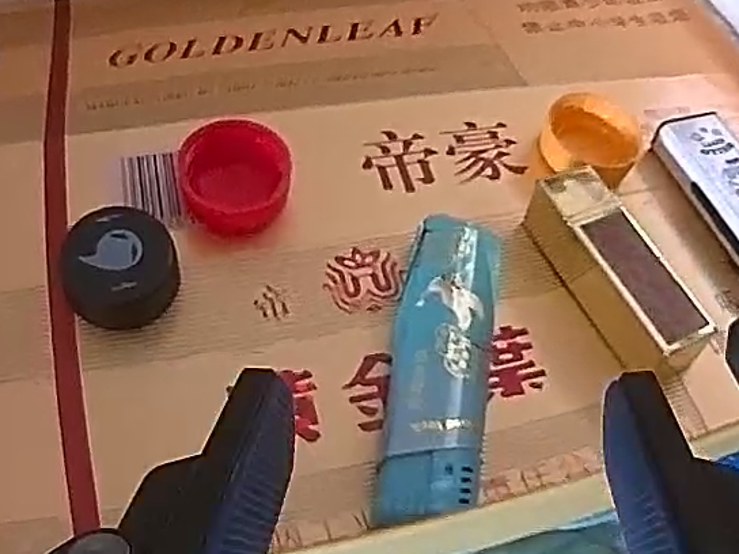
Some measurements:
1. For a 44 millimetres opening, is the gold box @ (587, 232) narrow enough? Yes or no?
Yes.
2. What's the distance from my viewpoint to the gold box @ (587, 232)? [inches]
8.4 inches.
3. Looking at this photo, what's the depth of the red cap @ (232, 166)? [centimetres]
22.4 centimetres.
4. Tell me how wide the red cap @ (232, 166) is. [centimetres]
3.0 centimetres.
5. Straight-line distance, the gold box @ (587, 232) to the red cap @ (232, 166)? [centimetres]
9.7 centimetres.
